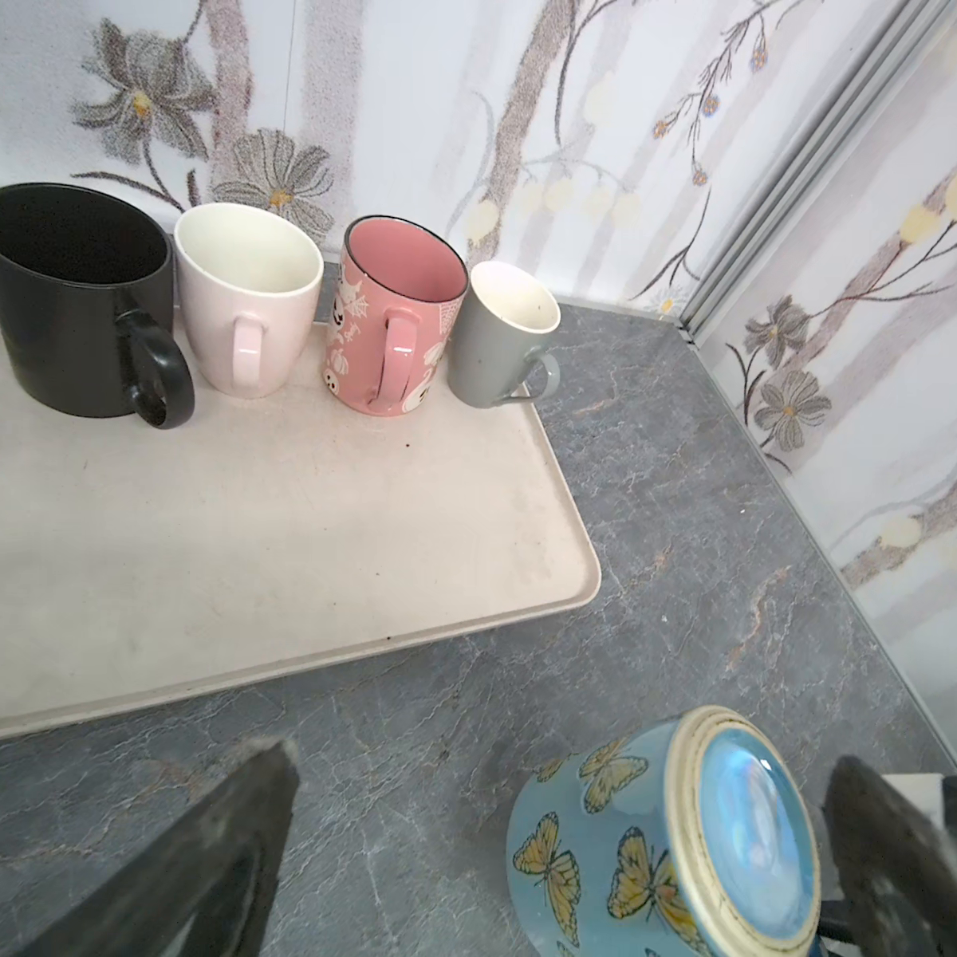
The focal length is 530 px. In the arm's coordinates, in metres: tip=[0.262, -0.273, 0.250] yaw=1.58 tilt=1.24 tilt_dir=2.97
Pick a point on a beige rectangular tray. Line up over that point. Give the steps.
Beige rectangular tray: pixel (144, 566)
Where the gripper would land: (313, 911)
Gap right in the picture ≈ -0.131 m
Gap up in the picture ≈ 0.140 m
Picture right, in the arm's axes = (cos(yaw), sin(yaw)) = (cos(1.58), sin(1.58)) = (-0.009, 1.000)
Picture up, in the arm's axes = (-sin(yaw), cos(yaw)) = (-1.000, -0.009)
Move = gap right × picture right + gap up × picture up = -0.131 × (-0.009, 1.000) + 0.140 × (-1.000, -0.009) = (-0.139, -0.132) m
Goal = tip + move = (0.262, -0.273) + (-0.139, -0.132) = (0.123, -0.405) m
Length of the move = √((-0.139)² + (-0.132)²) = 0.192 m
Lined up already (within 0.02 m)? 0.192 ≥ 0.02, so no
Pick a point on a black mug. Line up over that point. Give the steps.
Black mug: pixel (75, 257)
Where the gripper would land: (313, 911)
Gap right in the picture ≈ -0.225 m
Gap up in the picture ≈ 0.280 m
Picture right, in the arm's axes = (cos(yaw), sin(yaw)) = (cos(1.58), sin(1.58)) = (-0.009, 1.000)
Picture up, in the arm's axes = (-sin(yaw), cos(yaw)) = (-1.000, -0.009)
Move = gap right × picture right + gap up × picture up = -0.225 × (-0.009, 1.000) + 0.280 × (-1.000, -0.009) = (-0.278, -0.228) m
Goal = tip + move = (0.262, -0.273) + (-0.278, -0.228) = (-0.016, -0.501) m
Length of the move = √((-0.278)² + (-0.228)²) = 0.360 m
Lined up already (within 0.02 m)? 0.360 ≥ 0.02, so no
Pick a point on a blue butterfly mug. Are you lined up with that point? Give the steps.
Blue butterfly mug: pixel (660, 829)
Where the gripper would land: (313, 911)
Gap right in the picture ≈ 0.088 m
Gap up in the picture ≈ 0.013 m
Picture right, in the arm's axes = (cos(yaw), sin(yaw)) = (cos(1.58), sin(1.58)) = (-0.009, 1.000)
Picture up, in the arm's axes = (-sin(yaw), cos(yaw)) = (-1.000, -0.009)
Move = gap right × picture right + gap up × picture up = 0.088 × (-0.009, 1.000) + 0.013 × (-1.000, -0.009) = (-0.014, 0.088) m
Goal = tip + move = (0.262, -0.273) + (-0.014, 0.088) = (0.248, -0.185) m
Length of the move = √((-0.014)² + 0.088²) = 0.089 m
Lined up (within 0.02 m)? 0.089 ≥ 0.02, so no
